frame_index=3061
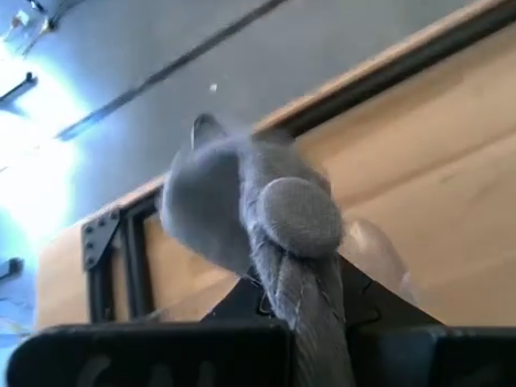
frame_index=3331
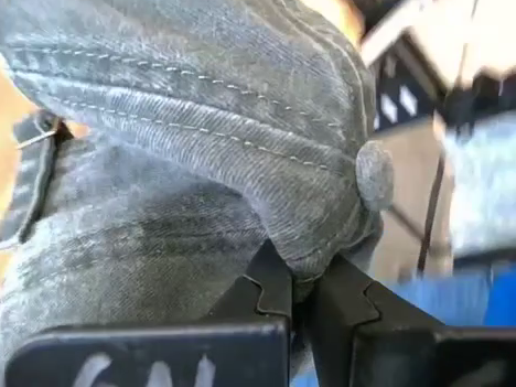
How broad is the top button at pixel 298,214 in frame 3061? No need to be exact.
That'd be about 0.02 m.
